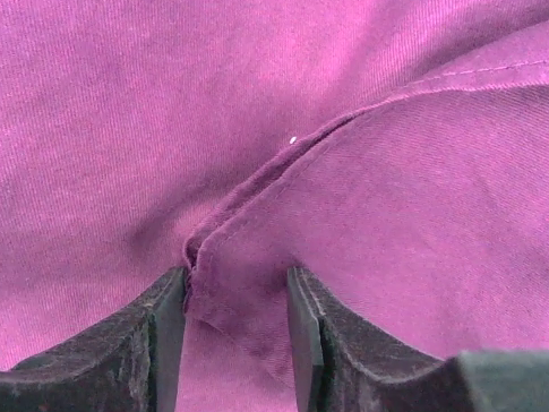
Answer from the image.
<question>Along the viewing direction, how far away is the point at (x=276, y=99)? (Unit: meters)</question>
<answer>0.121 m</answer>
<question>What's the z-distance of the point at (x=121, y=31) from the camera? (Unit: meters)</question>
<answer>0.109 m</answer>
<question>The point at (x=96, y=395) and the point at (x=448, y=22): how much farther off is the second one? (Unit: meters)</question>
<answer>0.056 m</answer>
<question>0.07 m: is the point at (x=444, y=283) farther than that from the camera? Return a boolean.</question>
<answer>true</answer>
<question>Which would the camera see as farther away: the point at (x=516, y=77) or the point at (x=367, y=217)?</question>
<answer>the point at (x=367, y=217)</answer>
